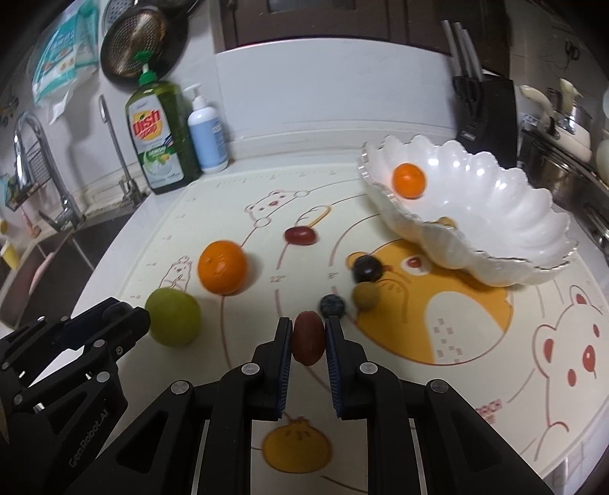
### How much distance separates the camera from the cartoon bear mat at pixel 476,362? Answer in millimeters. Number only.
136

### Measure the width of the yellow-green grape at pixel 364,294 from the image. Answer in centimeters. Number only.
2

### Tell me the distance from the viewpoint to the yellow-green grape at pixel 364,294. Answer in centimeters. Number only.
17

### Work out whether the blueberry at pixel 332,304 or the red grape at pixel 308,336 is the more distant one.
blueberry

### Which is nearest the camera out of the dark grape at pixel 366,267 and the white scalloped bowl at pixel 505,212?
dark grape

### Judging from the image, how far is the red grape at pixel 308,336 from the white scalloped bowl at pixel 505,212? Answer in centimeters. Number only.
34

